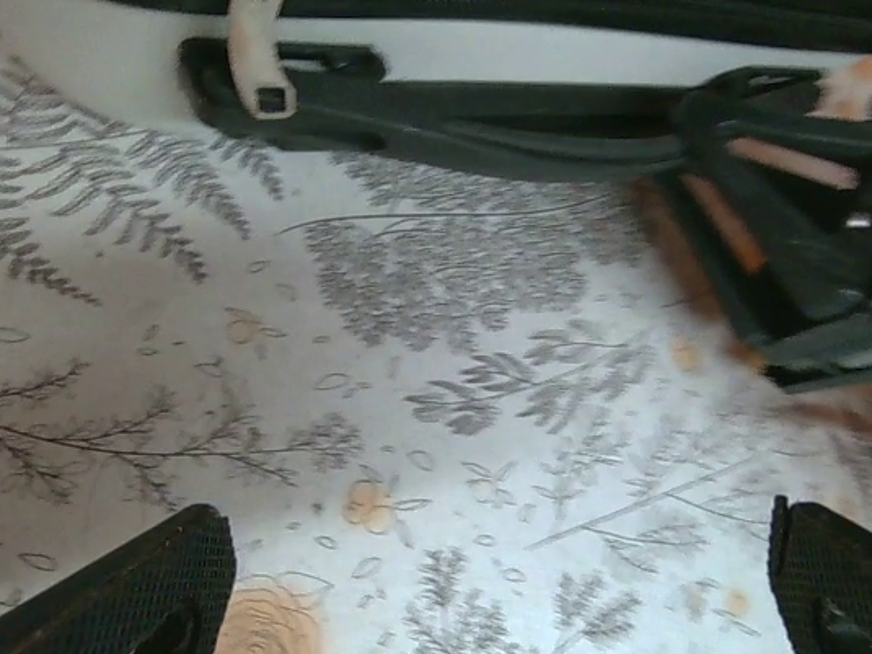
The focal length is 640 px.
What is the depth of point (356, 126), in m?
0.156
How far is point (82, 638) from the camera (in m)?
0.063
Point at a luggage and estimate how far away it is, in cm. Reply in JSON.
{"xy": [434, 44], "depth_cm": 16.0}
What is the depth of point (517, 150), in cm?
17.9
